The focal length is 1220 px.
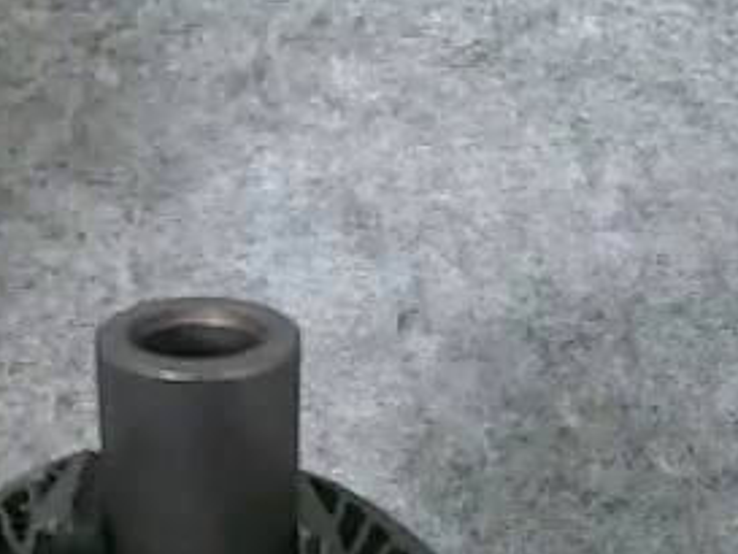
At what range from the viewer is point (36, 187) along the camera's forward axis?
0.881 feet

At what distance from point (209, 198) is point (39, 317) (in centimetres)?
4.5

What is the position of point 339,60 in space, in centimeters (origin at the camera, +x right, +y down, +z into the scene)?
(-0.7, -5.0, 28.1)

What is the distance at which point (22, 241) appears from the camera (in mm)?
262

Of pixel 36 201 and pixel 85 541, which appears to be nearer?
pixel 85 541

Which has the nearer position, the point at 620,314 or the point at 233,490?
the point at 233,490

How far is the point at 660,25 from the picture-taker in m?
0.28

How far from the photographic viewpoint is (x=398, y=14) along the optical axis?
0.939 ft

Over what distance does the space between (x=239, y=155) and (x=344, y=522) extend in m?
0.16

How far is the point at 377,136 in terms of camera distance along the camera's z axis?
0.891 feet

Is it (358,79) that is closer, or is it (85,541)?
(85,541)

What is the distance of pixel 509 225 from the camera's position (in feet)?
0.85

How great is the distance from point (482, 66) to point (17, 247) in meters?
0.11

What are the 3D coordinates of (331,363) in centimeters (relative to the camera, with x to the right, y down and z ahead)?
(-0.8, 1.8, 24.8)

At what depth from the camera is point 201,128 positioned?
0.900 ft

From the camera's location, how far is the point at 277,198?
265 mm

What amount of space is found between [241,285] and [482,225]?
52 mm

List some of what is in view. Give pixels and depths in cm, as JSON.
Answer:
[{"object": "dark sleeve", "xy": [198, 420], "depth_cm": 11.2}]
